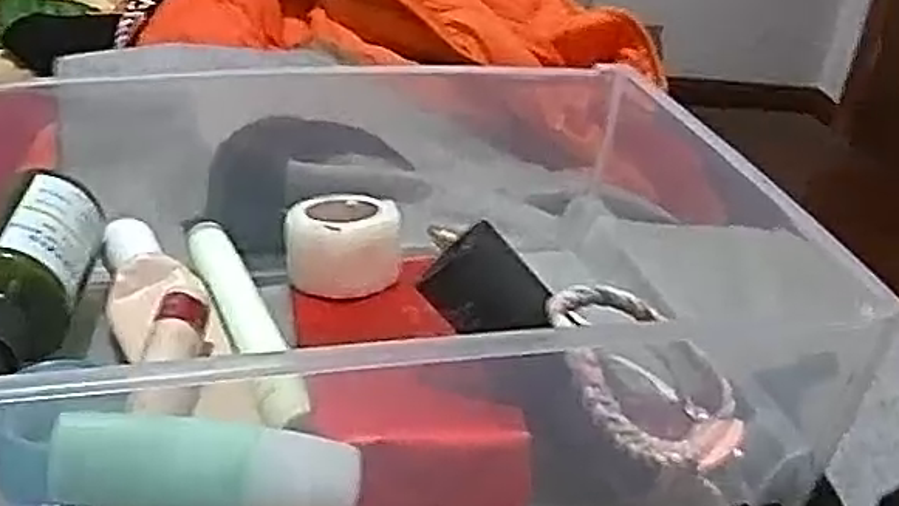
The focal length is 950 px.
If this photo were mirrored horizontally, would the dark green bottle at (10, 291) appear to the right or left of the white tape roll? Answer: right
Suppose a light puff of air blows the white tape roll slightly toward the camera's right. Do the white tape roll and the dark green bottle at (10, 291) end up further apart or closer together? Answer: further apart
